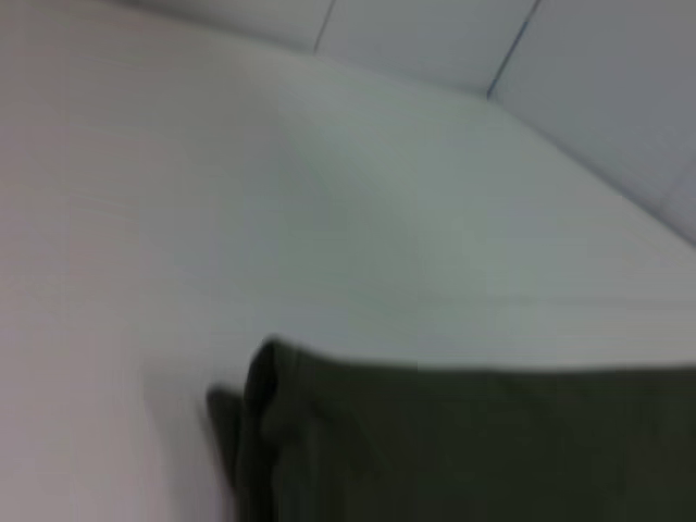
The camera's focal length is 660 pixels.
The distance between the lens and the spot at (x=51, y=212) is 40.5 centimetres.
Given the spot at (x=598, y=243) and the spot at (x=410, y=338), the farther one from the lens is the spot at (x=598, y=243).
Taking depth into account, the spot at (x=146, y=124) and the spot at (x=606, y=210) are 62.3 centimetres apart.
The range from the camera to the spot at (x=213, y=482) is 28.5 centimetres.
From the spot at (x=410, y=338) to the spot at (x=51, y=212) it is 23.9 centimetres.
The estimated distance from the spot at (x=235, y=52) to the spot at (x=598, y=243) is 50.0 centimetres.
